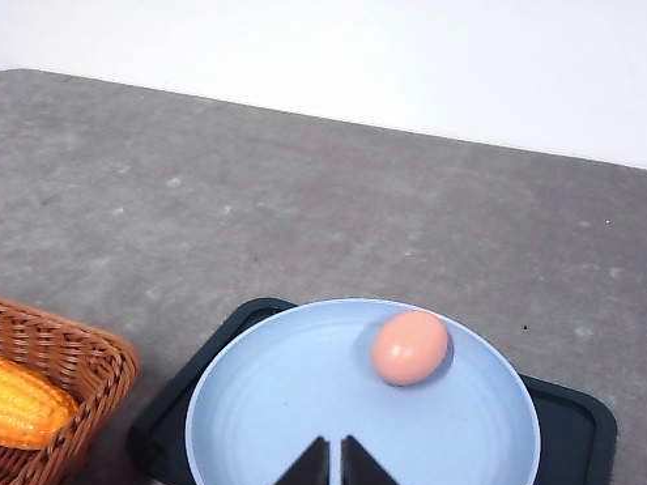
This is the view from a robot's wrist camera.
Operator: What's the minimum gripper opening that fits around the egg near (409, 345)?
Robot: about 5.3 centimetres
Operator: Find the distance between the egg near (409, 345) and the camera.
Robot: about 36.4 centimetres
